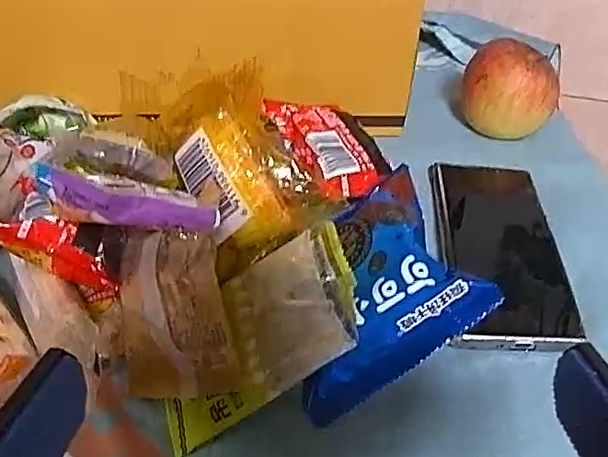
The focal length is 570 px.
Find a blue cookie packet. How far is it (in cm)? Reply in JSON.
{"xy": [392, 288], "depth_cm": 22.8}
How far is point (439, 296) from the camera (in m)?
0.224
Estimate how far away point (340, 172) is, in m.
0.307
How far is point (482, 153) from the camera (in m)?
0.419
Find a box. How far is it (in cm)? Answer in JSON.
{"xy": [191, 40], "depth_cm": 36.5}
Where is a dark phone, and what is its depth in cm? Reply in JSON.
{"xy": [502, 251], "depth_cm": 31.7}
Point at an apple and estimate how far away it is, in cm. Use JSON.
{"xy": [511, 90], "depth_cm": 39.8}
